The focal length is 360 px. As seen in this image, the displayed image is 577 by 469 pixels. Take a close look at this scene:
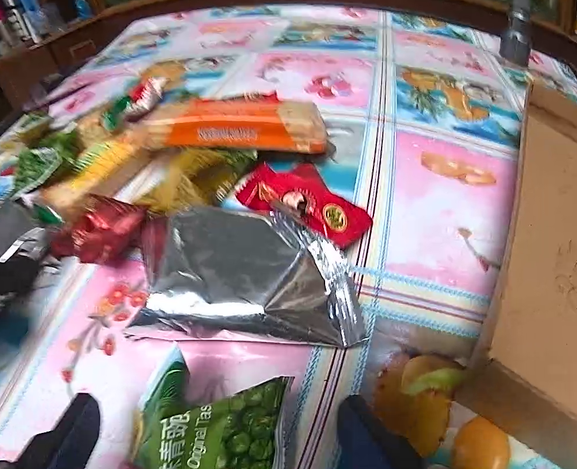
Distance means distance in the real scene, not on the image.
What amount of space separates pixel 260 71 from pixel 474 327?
11.53 inches

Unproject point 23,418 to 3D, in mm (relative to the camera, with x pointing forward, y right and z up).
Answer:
(115, -121, -82)

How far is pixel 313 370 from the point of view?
133mm

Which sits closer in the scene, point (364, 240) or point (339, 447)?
point (339, 447)

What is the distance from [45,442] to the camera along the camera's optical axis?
0.193 ft

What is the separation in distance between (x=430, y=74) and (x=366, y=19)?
0.207 meters

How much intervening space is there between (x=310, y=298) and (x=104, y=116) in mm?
198

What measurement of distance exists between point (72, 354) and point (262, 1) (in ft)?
4.214

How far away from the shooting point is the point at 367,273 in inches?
6.42

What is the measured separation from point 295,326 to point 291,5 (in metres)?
0.561

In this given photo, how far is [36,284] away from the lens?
169 mm

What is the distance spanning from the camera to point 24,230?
0.171 m

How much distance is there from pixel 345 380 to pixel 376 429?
1.78 inches

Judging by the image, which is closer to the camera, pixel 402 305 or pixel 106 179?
pixel 402 305

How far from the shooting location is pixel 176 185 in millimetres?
179

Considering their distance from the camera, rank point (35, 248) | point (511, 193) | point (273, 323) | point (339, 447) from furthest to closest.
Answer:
point (511, 193) → point (35, 248) → point (273, 323) → point (339, 447)

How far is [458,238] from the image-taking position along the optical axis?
17.6cm

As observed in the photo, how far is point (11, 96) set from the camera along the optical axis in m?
1.229

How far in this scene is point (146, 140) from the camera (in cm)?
20.0

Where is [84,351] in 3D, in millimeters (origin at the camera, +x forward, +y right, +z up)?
(140, -94, -52)

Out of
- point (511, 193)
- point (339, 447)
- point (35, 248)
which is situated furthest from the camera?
point (511, 193)

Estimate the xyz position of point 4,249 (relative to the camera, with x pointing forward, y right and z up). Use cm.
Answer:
(16.2, -16.4, -0.1)

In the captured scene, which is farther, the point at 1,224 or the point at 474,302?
the point at 1,224
